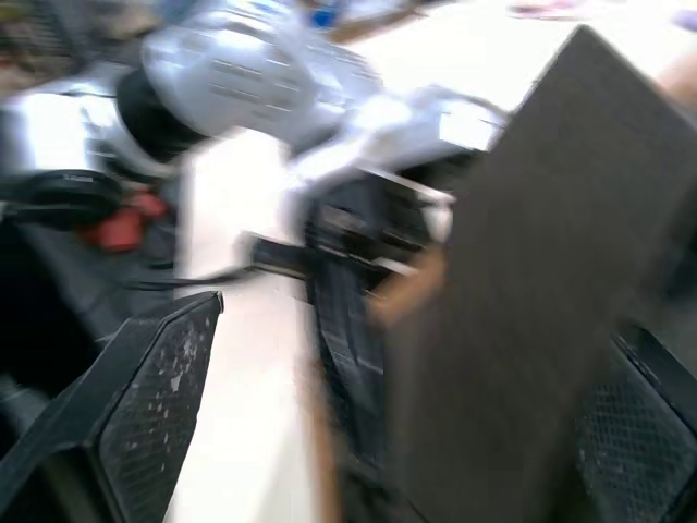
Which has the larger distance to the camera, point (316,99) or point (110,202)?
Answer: point (110,202)
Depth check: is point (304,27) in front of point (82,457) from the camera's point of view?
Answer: No
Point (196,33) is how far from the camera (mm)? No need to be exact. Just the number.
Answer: 200
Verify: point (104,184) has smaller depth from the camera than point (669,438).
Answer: No
